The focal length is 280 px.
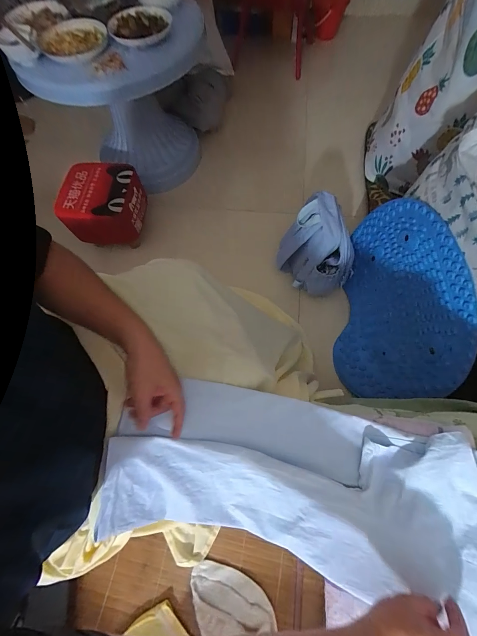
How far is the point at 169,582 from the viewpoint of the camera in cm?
47.1

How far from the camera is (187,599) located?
0.46m

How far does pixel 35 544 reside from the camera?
0.23m

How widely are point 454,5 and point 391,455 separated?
1219mm

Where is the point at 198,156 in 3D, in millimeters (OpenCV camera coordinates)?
(-189, -758, 1314)

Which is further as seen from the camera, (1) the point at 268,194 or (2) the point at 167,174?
(1) the point at 268,194

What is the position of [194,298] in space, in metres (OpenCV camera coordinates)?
(-0.092, -0.040, 0.583)

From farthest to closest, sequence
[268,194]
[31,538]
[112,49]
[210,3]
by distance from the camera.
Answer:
[268,194]
[210,3]
[112,49]
[31,538]

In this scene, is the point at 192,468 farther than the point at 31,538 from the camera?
Yes

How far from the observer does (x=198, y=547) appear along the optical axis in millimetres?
480

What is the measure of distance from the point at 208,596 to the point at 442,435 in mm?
448

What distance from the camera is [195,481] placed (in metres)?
0.44

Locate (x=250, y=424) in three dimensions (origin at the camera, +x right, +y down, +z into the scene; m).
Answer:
(0.020, 0.175, 0.460)

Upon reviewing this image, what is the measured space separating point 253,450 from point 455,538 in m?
0.30

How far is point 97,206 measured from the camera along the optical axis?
3.251ft

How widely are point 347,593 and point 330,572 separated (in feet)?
0.12

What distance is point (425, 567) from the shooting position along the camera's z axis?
15.43 inches

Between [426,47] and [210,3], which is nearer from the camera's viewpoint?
[426,47]

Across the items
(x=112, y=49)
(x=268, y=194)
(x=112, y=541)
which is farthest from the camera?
(x=268, y=194)

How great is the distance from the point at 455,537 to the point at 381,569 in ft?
0.37

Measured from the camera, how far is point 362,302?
3.297 feet

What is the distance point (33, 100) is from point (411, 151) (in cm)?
205.0

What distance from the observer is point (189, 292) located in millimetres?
587
